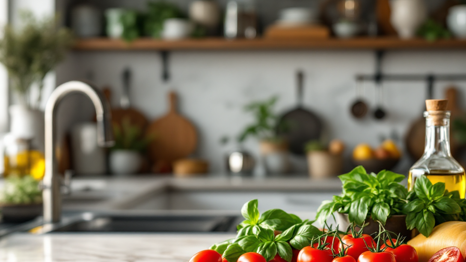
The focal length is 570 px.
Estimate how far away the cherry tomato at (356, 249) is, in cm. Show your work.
Edges: (343, 246), (375, 246)
Physical size ≈ 4.8 cm
Size in pixels = 375 − 343 = 32 px
Distance from the camera = focal length × physical size ÷ size in pixels = 570 × 4.8 ÷ 32 = 85.5 cm
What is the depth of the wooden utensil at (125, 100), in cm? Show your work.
Edges: (123, 69), (144, 132)
Physical size ≈ 41.5 cm
Size in pixels = √((144 − 123)² + (132 − 69)²) = 66 px
Distance from the camera = focal length × physical size ÷ size in pixels = 570 × 41.5 ÷ 66 = 358.4 cm
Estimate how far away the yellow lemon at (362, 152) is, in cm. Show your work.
Edges: (352, 152), (374, 152)
Physical size ≈ 11.9 cm
Size in pixels = 374 − 352 = 22 px
Distance from the camera = focal length × physical size ÷ size in pixels = 570 × 11.9 ÷ 22 = 308.3 cm
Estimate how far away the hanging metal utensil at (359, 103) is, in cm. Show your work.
Edges: (362, 81), (354, 118)
Physical size ≈ 23.2 cm
Size in pixels = √((362 − 354)² + (118 − 81)²) = 38 px
Distance from the camera = focal length × physical size ÷ size in pixels = 570 × 23.2 ÷ 38 = 348.0 cm
